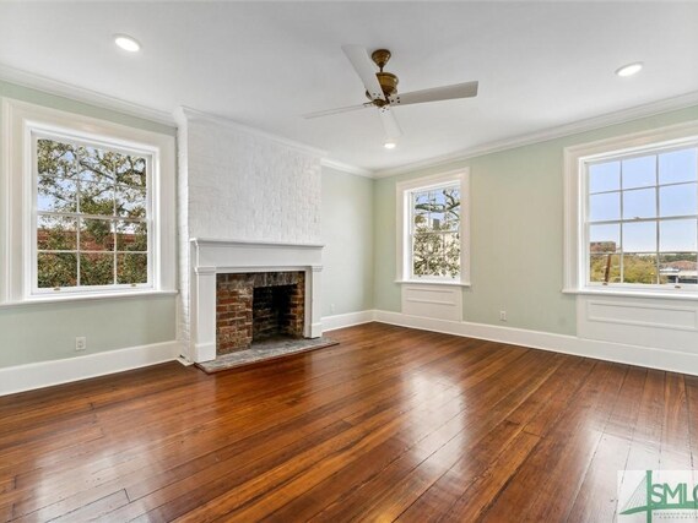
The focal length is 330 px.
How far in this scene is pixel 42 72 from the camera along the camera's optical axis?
279 centimetres

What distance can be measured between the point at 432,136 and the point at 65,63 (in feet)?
11.9

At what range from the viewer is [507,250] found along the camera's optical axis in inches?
173

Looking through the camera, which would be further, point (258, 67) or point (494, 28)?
point (258, 67)

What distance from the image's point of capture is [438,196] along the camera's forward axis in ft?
17.2

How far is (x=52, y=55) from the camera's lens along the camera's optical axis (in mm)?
2552

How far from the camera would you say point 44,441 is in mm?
2061

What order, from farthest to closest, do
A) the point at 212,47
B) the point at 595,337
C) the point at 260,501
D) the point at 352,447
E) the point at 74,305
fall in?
the point at 595,337, the point at 74,305, the point at 212,47, the point at 352,447, the point at 260,501

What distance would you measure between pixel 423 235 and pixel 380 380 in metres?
2.94

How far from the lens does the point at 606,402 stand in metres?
2.58

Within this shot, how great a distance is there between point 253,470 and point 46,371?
2.43 m

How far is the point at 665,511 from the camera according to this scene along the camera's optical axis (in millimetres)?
1484

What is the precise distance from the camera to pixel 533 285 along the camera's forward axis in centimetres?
417

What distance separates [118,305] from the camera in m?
3.30

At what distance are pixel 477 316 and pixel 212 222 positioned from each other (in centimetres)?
363

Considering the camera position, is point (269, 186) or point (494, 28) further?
point (269, 186)

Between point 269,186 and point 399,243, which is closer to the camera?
point 269,186

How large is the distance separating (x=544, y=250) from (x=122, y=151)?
4.88 metres

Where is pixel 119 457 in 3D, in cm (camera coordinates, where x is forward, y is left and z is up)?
(190, 130, -111)

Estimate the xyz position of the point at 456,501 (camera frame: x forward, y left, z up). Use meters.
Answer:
(1.54, -0.50, -1.11)

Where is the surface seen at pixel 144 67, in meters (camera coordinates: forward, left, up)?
(2.71, 1.66, 1.57)

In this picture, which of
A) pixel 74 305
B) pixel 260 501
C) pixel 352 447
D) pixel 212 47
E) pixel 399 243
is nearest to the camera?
pixel 260 501

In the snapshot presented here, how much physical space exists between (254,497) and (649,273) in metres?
4.19
